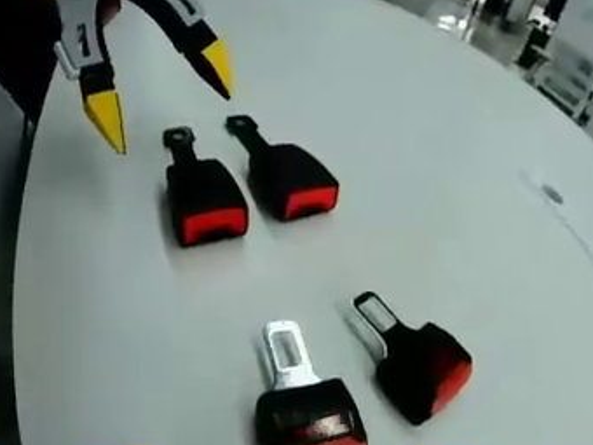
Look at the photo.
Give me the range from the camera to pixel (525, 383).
228 millimeters
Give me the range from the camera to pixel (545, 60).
2276 millimeters
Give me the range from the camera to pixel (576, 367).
247 millimeters
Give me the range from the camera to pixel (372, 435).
187 millimeters
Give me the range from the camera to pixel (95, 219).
262 millimeters
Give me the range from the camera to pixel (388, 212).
327 millimeters
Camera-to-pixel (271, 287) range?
247 millimeters
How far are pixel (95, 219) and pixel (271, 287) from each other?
150 millimeters
